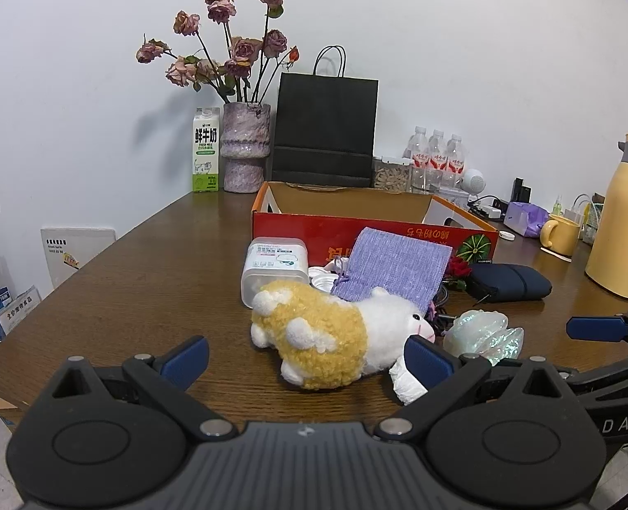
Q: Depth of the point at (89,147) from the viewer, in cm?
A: It's roughly 80.7 centimetres from the lens.
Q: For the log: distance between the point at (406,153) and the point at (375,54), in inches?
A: I get 12.5 inches.
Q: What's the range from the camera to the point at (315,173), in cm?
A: It's 77.2 centimetres away.
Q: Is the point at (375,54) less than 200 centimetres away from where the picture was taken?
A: Yes
